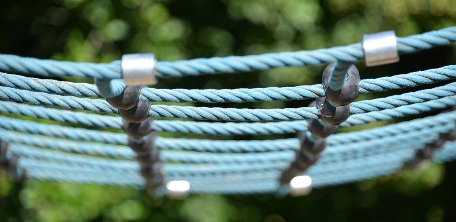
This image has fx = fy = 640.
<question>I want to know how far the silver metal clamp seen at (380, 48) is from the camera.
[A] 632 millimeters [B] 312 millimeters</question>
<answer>A</answer>
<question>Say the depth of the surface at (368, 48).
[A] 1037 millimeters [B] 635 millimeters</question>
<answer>B</answer>
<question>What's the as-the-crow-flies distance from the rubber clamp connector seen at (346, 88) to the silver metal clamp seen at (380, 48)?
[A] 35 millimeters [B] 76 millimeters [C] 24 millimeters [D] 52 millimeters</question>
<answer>B</answer>
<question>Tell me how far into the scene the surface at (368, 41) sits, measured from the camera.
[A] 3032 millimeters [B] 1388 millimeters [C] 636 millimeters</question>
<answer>C</answer>
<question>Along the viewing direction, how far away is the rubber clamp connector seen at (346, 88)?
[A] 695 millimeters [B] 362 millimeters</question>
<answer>A</answer>
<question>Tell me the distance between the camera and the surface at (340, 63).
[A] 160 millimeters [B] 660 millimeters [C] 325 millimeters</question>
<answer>B</answer>
